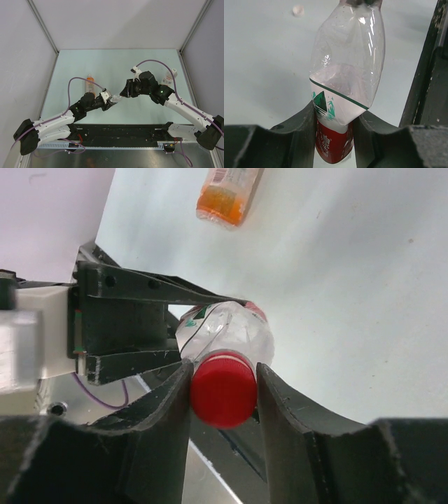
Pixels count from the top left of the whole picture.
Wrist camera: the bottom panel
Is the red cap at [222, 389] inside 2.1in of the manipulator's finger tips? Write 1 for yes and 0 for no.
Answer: 1
